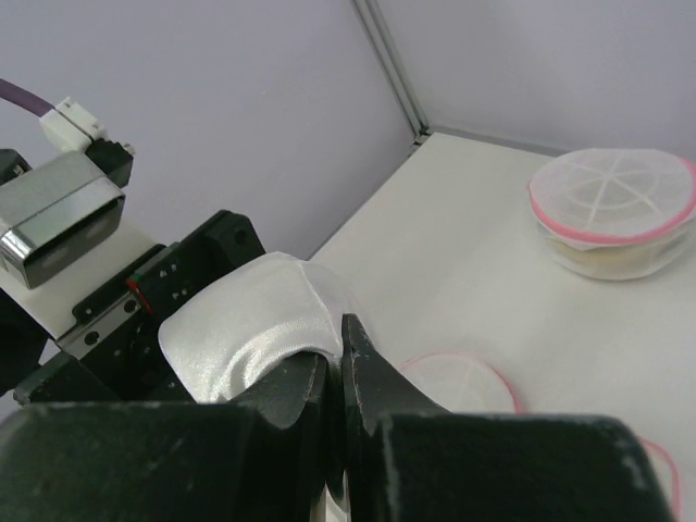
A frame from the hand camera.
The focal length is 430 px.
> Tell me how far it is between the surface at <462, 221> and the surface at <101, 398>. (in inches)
Straight line: 22.7 inches.
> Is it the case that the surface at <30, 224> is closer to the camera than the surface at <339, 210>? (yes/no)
Yes.
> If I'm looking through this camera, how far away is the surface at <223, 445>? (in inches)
Estimated at 1.3 inches.
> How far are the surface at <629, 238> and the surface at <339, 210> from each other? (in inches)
21.9 inches or so.
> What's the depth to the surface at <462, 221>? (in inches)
It's 25.9 inches away.
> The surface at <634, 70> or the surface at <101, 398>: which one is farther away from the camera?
The farther one is the surface at <634, 70>.
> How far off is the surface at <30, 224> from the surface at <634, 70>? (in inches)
The distance is about 23.8 inches.
